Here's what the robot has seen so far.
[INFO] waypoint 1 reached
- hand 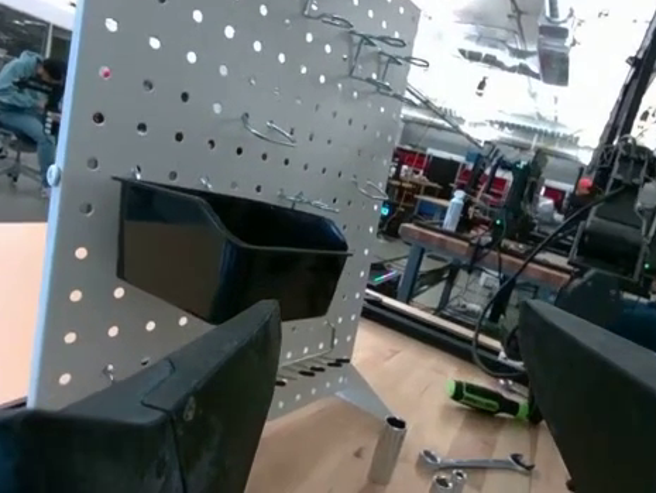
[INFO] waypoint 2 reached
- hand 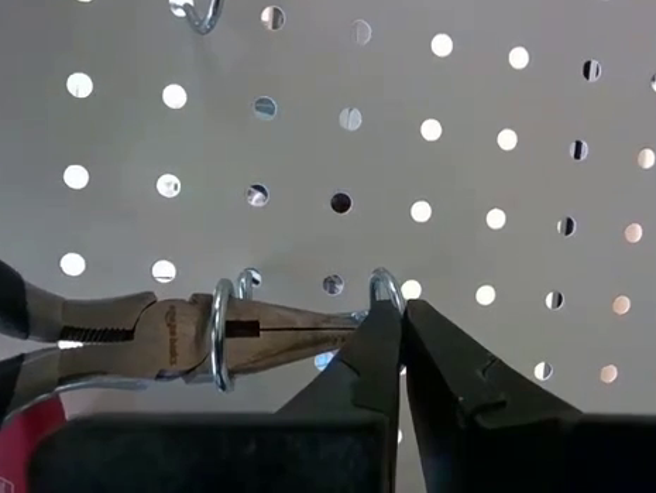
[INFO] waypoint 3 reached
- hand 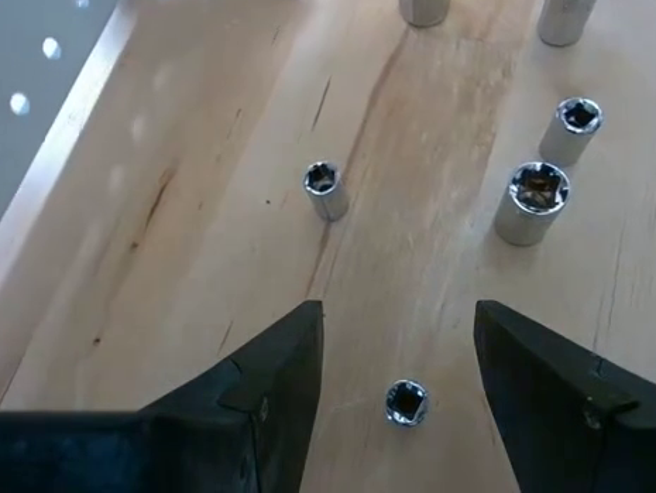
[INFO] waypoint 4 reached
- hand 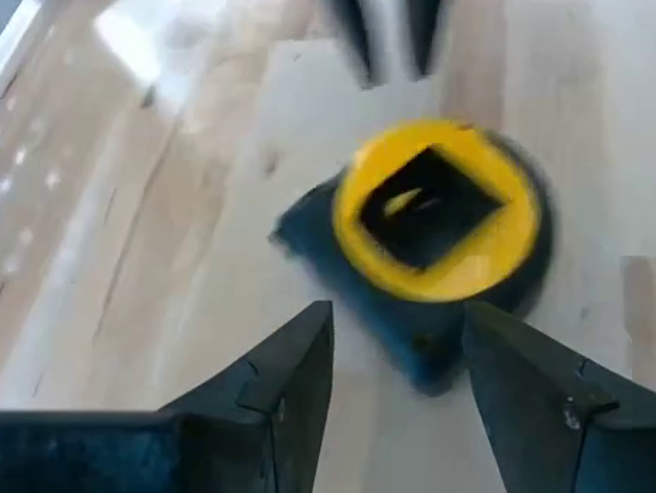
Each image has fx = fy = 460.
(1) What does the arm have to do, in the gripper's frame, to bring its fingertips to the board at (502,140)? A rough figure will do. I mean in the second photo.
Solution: right: 5 cm, up: 3 cm and forward: 10 cm
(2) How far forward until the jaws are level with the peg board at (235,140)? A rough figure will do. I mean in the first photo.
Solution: 24 cm
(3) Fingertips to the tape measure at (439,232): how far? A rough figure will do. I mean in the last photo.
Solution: 4 cm
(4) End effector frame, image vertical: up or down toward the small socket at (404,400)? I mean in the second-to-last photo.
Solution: down
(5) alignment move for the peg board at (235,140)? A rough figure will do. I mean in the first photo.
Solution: left: 11 cm and up: 1 cm
